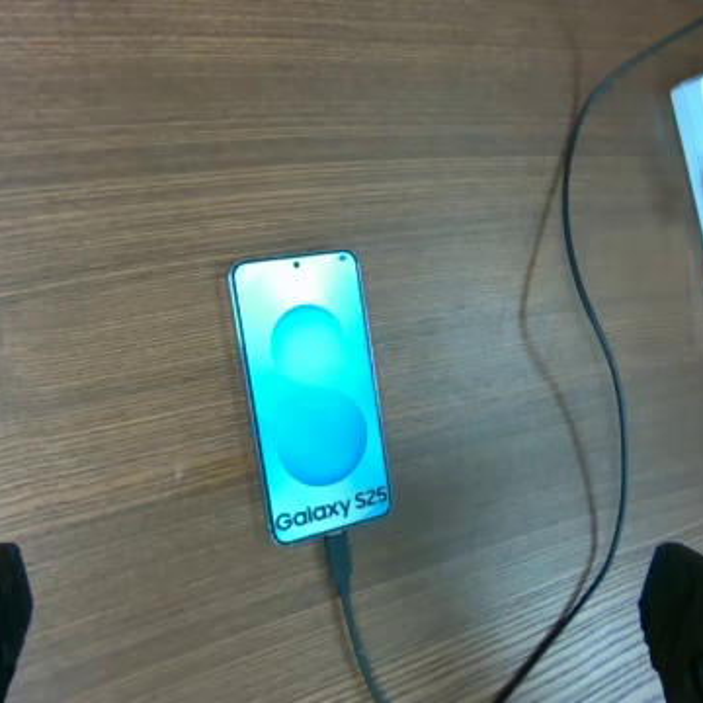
From the tips of the fingers, how far forward along the approach axis is the phone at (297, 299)? -> 23.3 centimetres
Does the phone sit on the left-hand side of the gripper in this picture? -> Yes
